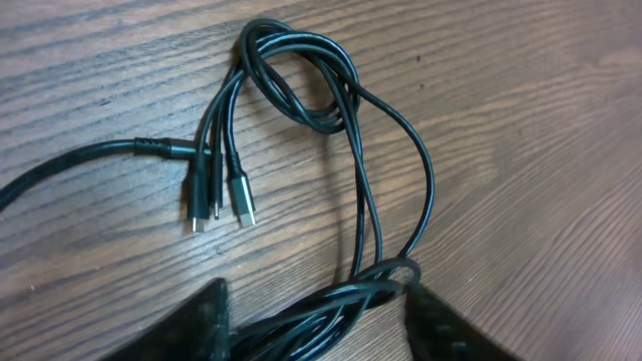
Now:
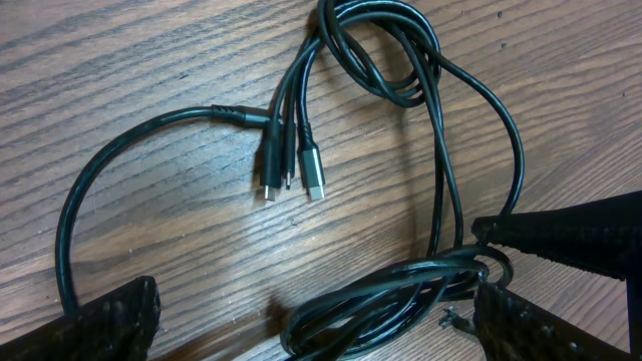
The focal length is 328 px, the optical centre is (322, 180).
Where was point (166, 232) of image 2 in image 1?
[77, 265]
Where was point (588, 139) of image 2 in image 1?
[492, 170]
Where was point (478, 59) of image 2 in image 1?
[401, 97]
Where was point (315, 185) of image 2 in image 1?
[245, 212]
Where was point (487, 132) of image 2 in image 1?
[407, 163]
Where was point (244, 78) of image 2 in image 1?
[171, 107]
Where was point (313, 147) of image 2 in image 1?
[242, 176]
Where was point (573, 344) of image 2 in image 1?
on the gripper
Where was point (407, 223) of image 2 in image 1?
[332, 249]
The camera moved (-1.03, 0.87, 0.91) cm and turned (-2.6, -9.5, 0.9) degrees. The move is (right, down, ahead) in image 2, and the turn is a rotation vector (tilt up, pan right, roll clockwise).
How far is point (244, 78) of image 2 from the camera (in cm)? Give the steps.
Same point in image 1: (171, 107)
Lens distortion: small
Corrected for the turn = (171, 107) rotated by (2.6, 9.5, -0.9) degrees = (230, 98)
Shift in y = 98 - 78 = 20 px
Pixels from centre = 98 - 180 = -82 px
Depth = (focal length · move down - pixels from centre · move ahead) / shift = (328 · 0.87 - (-82) · 0.91) / 20 = (285.36 - (-74.62)) / 20 = 359.98 / 20 = 18.0 cm
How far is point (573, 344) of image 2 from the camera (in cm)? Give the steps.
Same point in image 1: it moves with the camera, so can't triangulate
Estimated depth ≈ 6.1 cm
